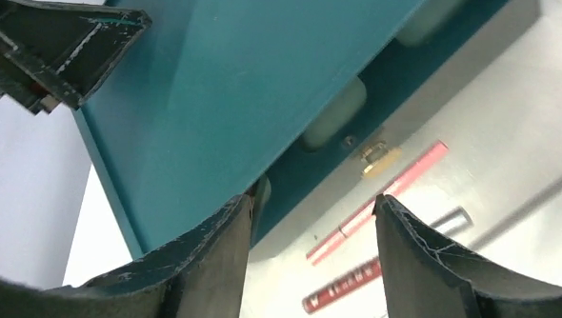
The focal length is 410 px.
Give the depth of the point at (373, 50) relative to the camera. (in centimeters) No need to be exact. That's 21 cm.
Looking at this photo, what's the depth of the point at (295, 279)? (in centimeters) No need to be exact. The camera is 42 cm from the point at (295, 279).
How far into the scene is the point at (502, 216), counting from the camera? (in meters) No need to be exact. About 0.31 m.
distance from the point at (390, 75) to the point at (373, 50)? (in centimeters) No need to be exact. roughly 8 cm
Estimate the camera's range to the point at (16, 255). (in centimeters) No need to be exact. The depth is 65 cm.
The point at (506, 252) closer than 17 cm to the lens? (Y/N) N
